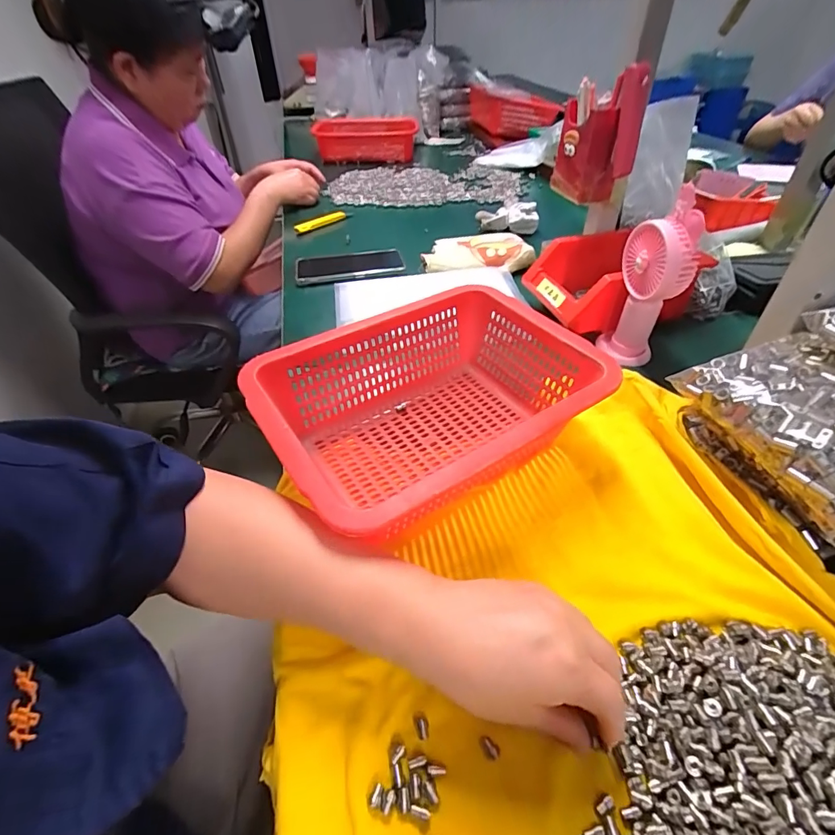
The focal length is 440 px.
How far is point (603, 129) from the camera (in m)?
0.485
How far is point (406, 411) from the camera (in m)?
0.333
